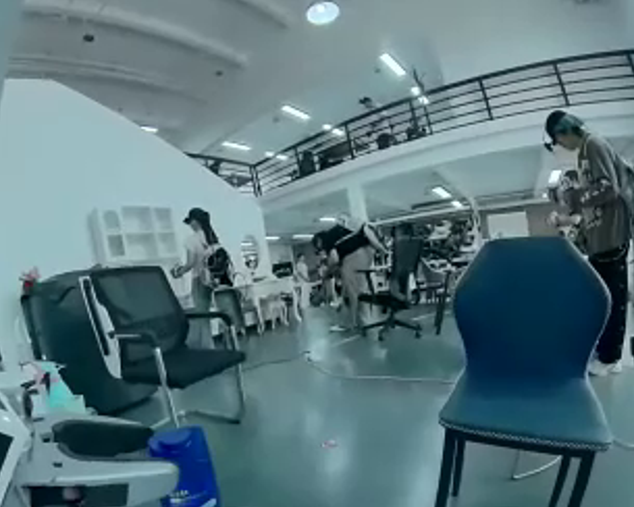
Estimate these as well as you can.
How far into the scene is the spot at pixel (11,306), counting from the camera? A rough figure will do.
Around 6 ft
How far into the scene is the spot at pixel (368,352), counting from the camera? A rough figure will do.
Around 10 ft
How far into the scene is the spot at pixel (350,489), counting from the camera? A rough figure will do.
Around 3 ft
How far into the scene is the spot at pixel (242,489), counting from the camera? A rough figure will do.
Around 3 ft
How far into the scene is the spot at pixel (28,198), counting from the camera? A rough figure will do.
Around 7 ft
How far into the scene is the spot at pixel (80,262), counting from the camera? A rough figure will do.
Around 8 ft
How far away from the viewer does the spot at pixel (477,127) sit? A rough figure will do.
Around 17 ft
